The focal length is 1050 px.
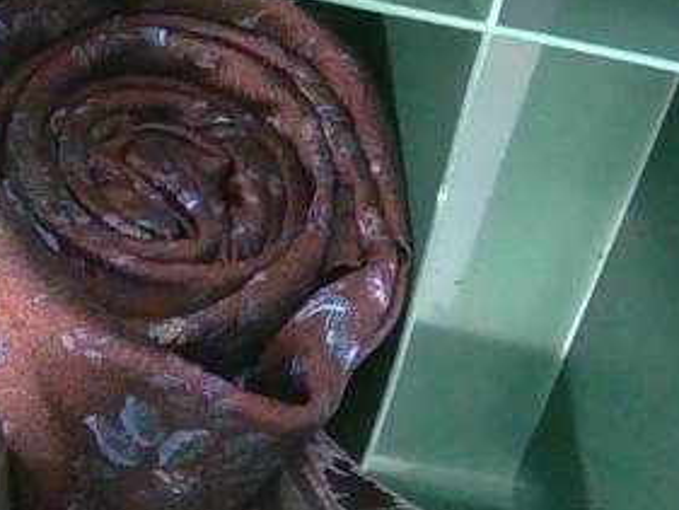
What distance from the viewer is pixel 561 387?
8.70 inches

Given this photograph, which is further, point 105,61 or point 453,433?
point 453,433

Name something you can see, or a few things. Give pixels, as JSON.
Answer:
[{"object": "rolled tie", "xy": [172, 218]}]

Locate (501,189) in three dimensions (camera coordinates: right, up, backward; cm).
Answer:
(2.9, 1.3, -20.3)

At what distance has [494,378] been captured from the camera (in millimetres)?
222

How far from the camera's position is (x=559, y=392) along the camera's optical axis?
222mm

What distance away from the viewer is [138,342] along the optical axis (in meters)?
0.109

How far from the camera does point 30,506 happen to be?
12.0 centimetres

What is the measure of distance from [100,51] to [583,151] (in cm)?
10.5

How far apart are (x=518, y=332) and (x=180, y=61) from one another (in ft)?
0.362

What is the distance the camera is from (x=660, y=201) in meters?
0.198

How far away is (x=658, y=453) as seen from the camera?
186 mm

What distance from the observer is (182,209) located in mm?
123

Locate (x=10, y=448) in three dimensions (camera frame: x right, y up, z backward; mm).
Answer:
(-37, -22, -116)

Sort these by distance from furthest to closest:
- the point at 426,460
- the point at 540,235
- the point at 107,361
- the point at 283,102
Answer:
the point at 426,460, the point at 540,235, the point at 283,102, the point at 107,361

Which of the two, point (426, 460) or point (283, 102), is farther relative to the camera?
point (426, 460)

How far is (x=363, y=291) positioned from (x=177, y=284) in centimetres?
2.2

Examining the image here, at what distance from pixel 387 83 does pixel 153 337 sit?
58 mm
